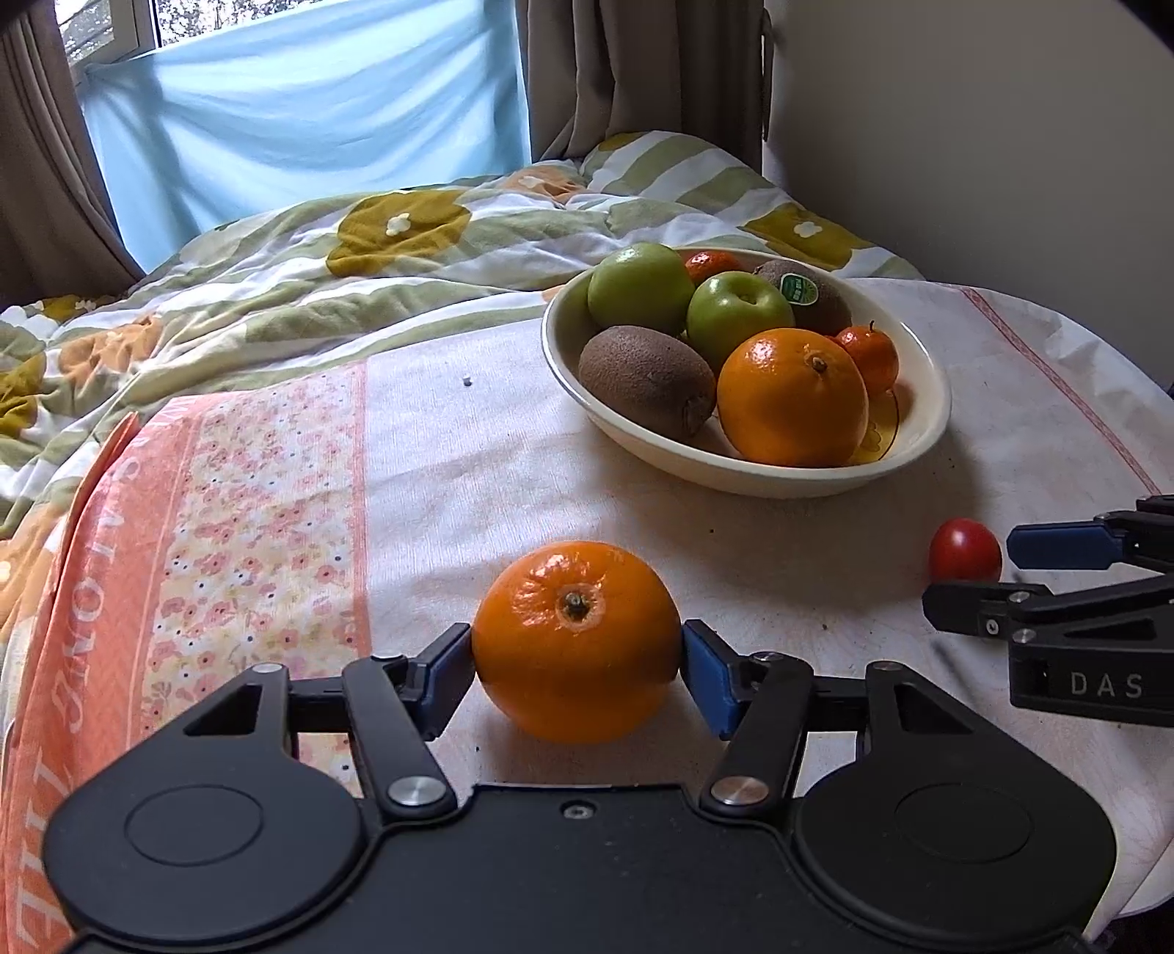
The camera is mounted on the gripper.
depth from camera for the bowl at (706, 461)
18.1 cm
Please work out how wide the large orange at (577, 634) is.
5.2 cm
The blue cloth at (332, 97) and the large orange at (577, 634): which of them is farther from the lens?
The blue cloth
